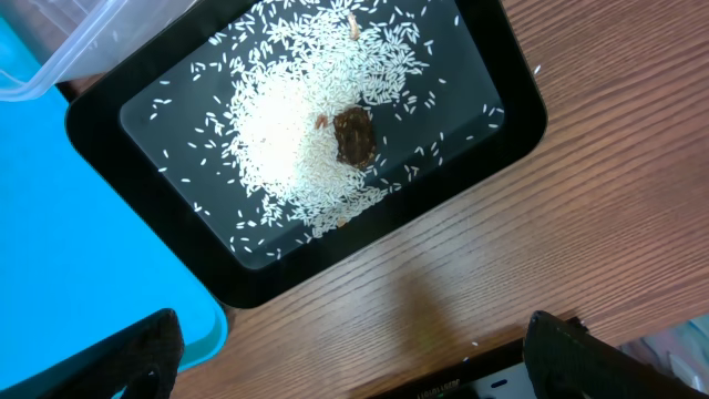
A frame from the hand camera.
Should you shift left or right to be lined up with the black tray at pixel (245, 277)? Answer: To bring the tool in line with the black tray at pixel (245, 277), nudge it left.
How far does the black tray at pixel (245, 277) lie from the point of view of this shot, in cm? Answer: The image puts the black tray at pixel (245, 277) at a depth of 30.8 centimetres.
